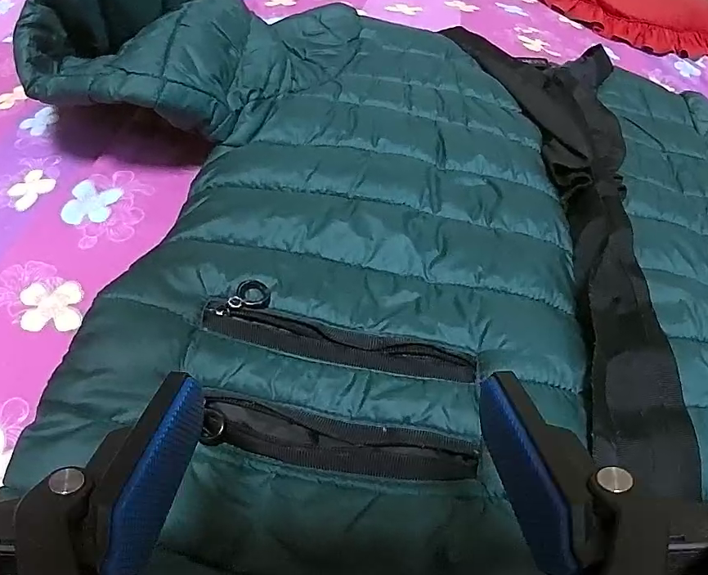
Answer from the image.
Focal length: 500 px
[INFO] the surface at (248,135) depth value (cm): 29.0
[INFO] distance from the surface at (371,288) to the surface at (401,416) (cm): 6.4
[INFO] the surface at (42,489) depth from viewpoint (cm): 7.0
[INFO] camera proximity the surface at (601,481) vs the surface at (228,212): surface at (601,481)
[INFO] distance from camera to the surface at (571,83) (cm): 38.6
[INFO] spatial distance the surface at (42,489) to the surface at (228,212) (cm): 18.7
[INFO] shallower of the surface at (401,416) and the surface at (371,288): surface at (401,416)
